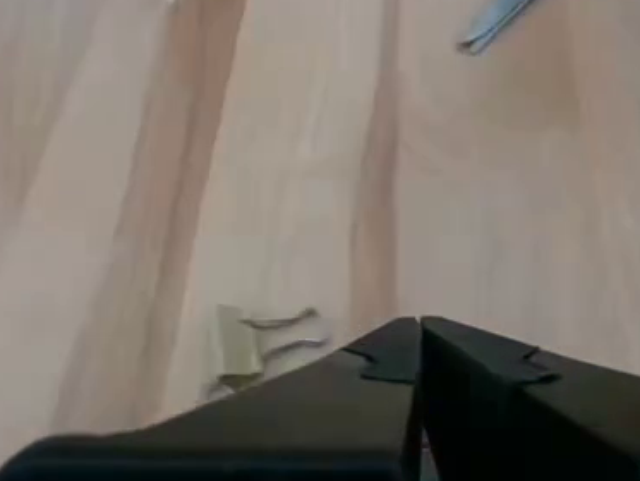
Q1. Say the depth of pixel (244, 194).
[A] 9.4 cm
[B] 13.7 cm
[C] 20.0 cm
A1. [B]

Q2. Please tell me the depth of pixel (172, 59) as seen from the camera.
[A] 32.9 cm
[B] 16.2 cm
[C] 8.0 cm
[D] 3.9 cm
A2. [B]

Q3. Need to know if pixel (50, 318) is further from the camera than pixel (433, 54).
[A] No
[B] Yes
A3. [A]

